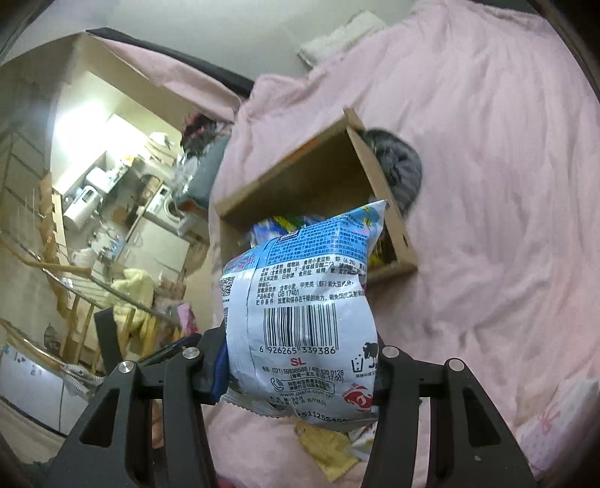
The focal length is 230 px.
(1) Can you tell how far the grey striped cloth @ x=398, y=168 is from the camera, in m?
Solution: It's 0.303 m away.
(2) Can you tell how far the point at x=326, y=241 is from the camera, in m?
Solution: It's 0.082 m away.
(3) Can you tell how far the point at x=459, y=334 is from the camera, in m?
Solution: It's 0.179 m away.
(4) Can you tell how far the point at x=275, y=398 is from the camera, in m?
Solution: It's 0.080 m away.
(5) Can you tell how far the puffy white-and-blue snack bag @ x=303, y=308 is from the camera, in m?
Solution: It's 0.075 m away.
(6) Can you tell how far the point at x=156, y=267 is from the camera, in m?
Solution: It's 2.370 m away.
